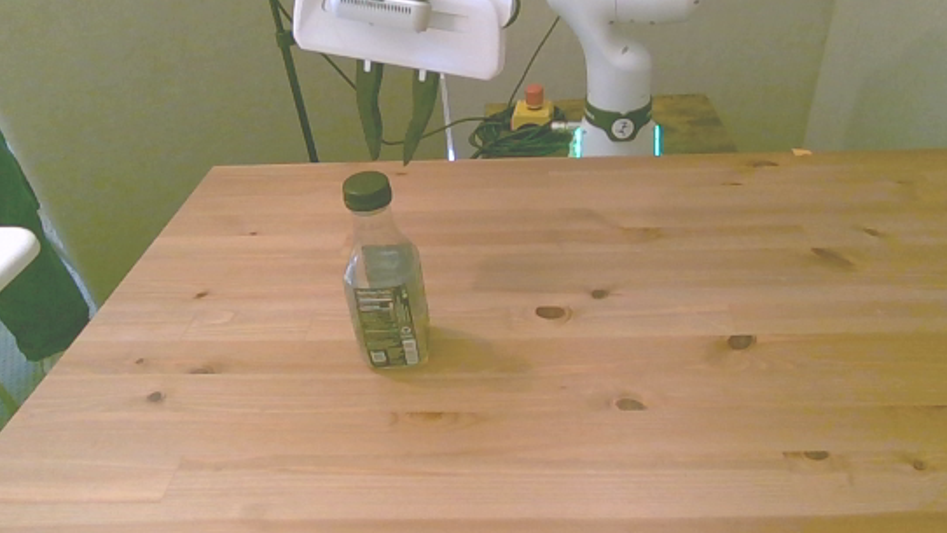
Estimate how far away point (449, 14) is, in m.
0.612
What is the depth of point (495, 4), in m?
0.601
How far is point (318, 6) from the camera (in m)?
0.628
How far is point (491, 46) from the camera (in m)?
0.612
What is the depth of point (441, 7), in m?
0.611
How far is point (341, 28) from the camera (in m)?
0.631
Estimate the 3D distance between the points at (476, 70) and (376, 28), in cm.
9.9
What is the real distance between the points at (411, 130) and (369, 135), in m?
0.044
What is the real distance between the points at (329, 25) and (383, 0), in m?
0.057
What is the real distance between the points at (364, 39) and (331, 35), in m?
0.032
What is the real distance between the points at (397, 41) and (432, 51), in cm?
3.4
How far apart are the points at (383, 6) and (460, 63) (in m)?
0.087
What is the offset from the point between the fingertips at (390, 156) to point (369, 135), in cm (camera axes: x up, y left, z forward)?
1.9, 1.8, -1.5
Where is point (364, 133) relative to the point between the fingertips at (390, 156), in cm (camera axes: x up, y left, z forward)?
2.1, 2.3, -1.5
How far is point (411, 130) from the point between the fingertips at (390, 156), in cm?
4.2
